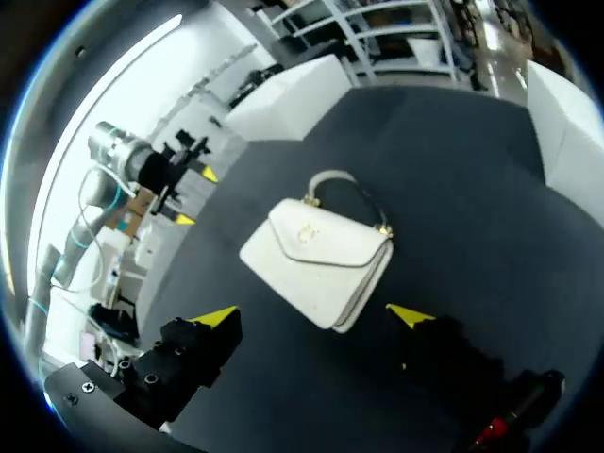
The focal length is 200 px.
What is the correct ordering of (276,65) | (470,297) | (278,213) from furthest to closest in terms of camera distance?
(276,65) > (278,213) > (470,297)

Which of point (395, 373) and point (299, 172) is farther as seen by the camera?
point (299, 172)

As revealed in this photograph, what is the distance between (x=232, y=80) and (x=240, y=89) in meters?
0.19

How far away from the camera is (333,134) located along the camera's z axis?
0.45 metres

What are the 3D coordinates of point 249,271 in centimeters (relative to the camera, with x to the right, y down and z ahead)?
(-12.0, 7.1, 37.0)

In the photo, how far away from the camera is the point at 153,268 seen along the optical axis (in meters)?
0.69

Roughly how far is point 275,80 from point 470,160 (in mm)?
658

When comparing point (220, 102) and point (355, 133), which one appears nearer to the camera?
point (355, 133)

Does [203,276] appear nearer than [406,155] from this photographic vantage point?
No

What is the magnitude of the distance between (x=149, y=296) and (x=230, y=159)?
673 mm

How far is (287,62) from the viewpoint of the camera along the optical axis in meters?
1.40

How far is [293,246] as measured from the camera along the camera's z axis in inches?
10.47

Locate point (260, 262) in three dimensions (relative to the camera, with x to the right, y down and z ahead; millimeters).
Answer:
(-74, 42, 285)

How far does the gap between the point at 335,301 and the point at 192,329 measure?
0.536ft

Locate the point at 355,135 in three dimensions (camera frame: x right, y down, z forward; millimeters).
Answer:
(99, -225, 410)

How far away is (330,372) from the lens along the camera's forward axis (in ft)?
0.71

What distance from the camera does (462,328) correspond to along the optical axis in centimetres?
16.4

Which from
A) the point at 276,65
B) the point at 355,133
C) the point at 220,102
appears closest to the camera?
the point at 355,133

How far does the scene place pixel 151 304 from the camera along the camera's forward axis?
0.56m

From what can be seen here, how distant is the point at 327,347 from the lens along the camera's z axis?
23.5cm

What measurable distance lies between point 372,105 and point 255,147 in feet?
1.38

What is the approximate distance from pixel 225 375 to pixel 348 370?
9.34 inches

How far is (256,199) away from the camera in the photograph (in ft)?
1.55
